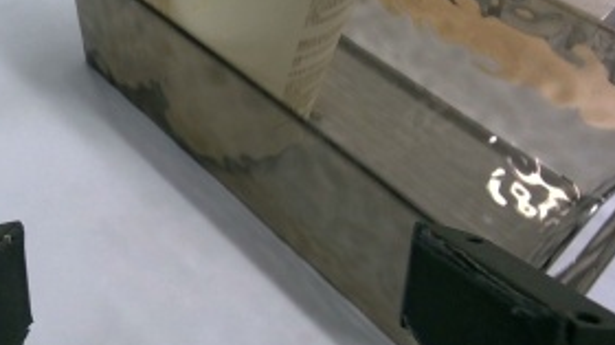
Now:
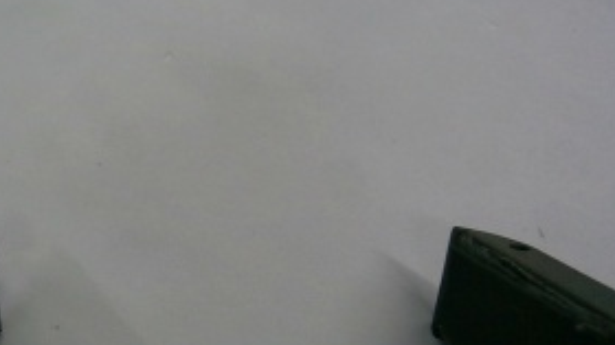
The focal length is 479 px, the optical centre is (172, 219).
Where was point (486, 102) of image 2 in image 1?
out of view
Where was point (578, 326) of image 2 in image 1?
on the gripper
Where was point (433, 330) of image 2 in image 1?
on the gripper
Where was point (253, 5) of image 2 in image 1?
out of view
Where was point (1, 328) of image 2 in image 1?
on the gripper
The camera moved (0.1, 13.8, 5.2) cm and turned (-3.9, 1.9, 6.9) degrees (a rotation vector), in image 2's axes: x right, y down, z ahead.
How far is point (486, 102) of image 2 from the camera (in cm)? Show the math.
Same point in image 1: out of view, so can't triangulate
Depth ≈ 12.3 cm
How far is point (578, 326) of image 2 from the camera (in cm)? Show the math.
Same point in image 1: it moves with the camera, so can't triangulate
Depth ≈ 6.0 cm
